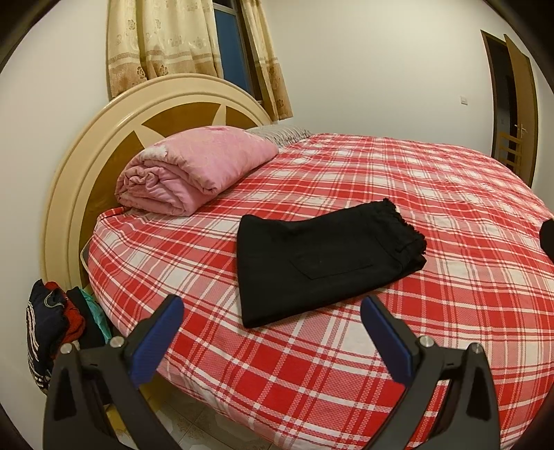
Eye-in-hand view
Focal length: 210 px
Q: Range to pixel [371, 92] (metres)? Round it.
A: About 1.45 metres
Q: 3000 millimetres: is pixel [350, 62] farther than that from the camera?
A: No
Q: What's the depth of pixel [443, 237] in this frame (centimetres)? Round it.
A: About 33 centimetres
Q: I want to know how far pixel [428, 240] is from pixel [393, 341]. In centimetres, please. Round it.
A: About 37 centimetres
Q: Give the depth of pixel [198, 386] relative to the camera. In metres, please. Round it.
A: About 0.22 metres
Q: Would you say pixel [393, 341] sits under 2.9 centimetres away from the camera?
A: No
